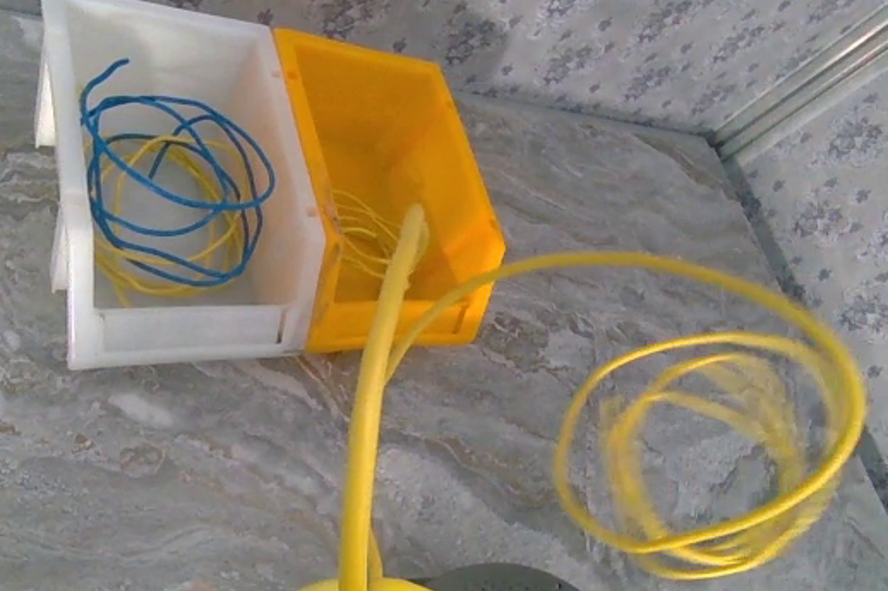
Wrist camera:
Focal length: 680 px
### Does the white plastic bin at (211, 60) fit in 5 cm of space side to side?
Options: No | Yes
No

